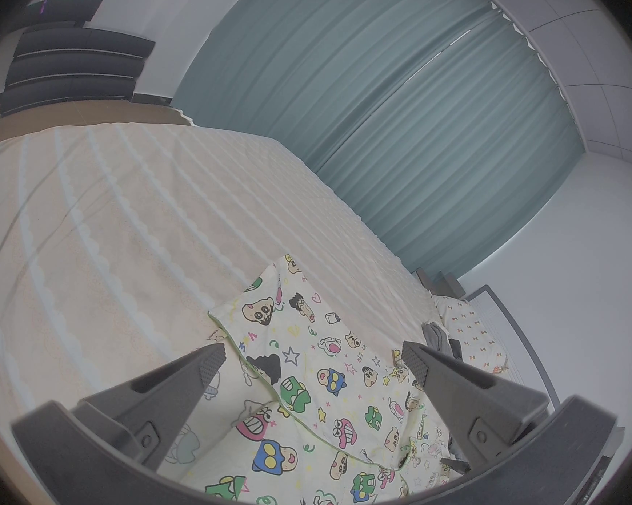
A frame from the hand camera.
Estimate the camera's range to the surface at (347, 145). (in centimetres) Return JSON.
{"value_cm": 128.2}
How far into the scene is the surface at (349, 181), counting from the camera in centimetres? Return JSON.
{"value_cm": 140.6}
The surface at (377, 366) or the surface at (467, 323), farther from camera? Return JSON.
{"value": "surface at (467, 323)"}
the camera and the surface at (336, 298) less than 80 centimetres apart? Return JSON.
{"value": true}
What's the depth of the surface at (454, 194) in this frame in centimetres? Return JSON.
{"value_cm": 128.4}
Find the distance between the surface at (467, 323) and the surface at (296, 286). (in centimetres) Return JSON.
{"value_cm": 136.1}
